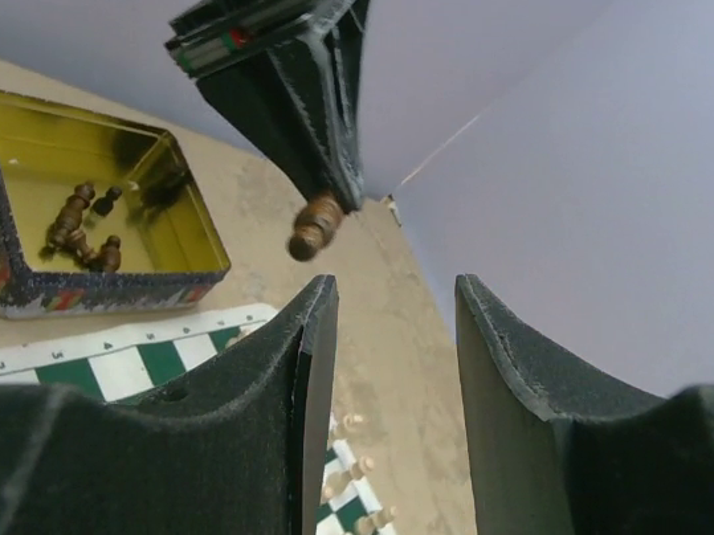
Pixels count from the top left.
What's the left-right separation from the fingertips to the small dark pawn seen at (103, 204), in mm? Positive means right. -254
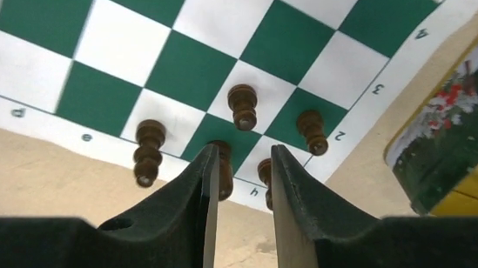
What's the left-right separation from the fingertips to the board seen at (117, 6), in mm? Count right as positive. -60
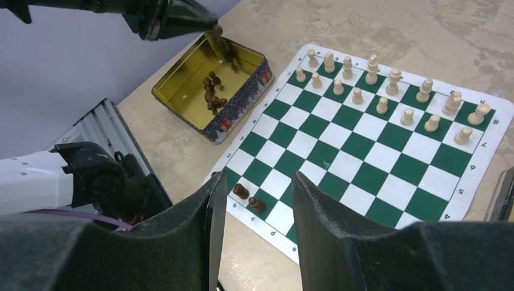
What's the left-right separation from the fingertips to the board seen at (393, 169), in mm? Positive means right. +181
